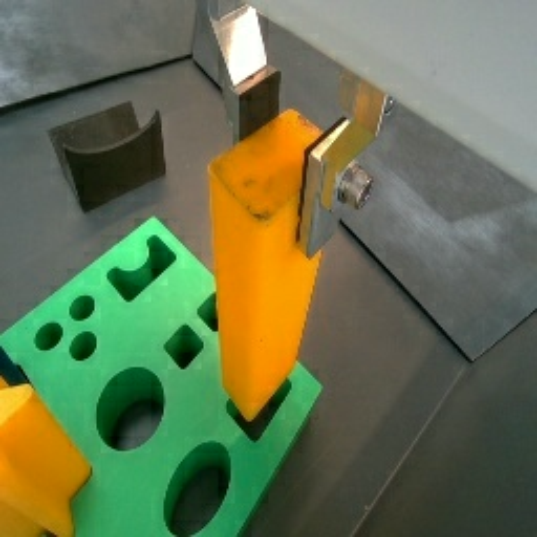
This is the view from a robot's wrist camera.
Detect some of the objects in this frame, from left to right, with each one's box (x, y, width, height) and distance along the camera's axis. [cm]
green board with holes: [0, 218, 321, 319]; 29.9 cm
yellow plastic block: [0, 384, 90, 153]; 18.6 cm
black curved block: [50, 103, 116, 109]; 40.5 cm
yellow plastic block: [210, 111, 111, 309]; 14.6 cm

